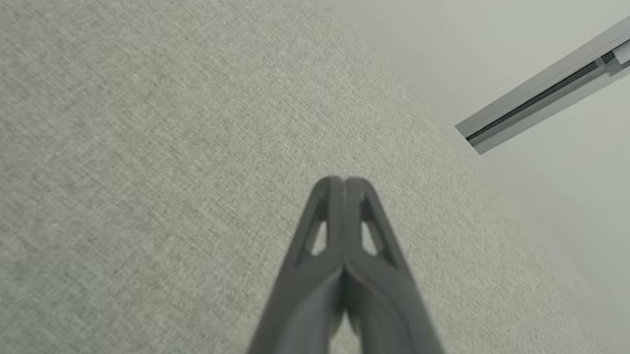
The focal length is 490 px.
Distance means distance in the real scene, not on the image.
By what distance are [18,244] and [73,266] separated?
1.6 cm

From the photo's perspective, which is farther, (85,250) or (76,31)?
(76,31)

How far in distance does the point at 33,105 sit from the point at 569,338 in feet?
1.216

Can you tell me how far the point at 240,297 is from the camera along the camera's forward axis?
18.0 cm

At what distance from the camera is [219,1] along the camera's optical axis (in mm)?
264

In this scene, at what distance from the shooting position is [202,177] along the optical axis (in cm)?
19.5

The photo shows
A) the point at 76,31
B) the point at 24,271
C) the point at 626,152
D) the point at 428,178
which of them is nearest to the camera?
the point at 24,271

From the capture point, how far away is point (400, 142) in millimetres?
326

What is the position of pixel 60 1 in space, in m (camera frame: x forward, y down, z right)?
(0.193, -0.069, -0.099)

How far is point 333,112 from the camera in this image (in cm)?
28.4

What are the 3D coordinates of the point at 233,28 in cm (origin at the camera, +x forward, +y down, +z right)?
(25.9, -8.1, -4.3)

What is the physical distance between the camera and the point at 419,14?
2.198ft

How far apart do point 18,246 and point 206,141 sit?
0.081m

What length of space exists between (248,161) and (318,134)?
0.058 m

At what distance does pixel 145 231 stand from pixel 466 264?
0.204 meters

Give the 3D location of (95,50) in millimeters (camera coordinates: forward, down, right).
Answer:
(192, -50, -85)

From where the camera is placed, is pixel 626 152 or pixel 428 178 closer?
pixel 428 178

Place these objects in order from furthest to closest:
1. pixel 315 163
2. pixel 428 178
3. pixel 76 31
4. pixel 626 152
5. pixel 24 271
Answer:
pixel 626 152, pixel 428 178, pixel 315 163, pixel 76 31, pixel 24 271

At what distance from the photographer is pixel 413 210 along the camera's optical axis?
0.286m

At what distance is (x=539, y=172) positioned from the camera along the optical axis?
0.764 meters

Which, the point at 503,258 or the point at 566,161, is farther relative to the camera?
the point at 566,161

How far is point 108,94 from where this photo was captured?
0.186 m

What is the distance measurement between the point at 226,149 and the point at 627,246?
829 millimetres
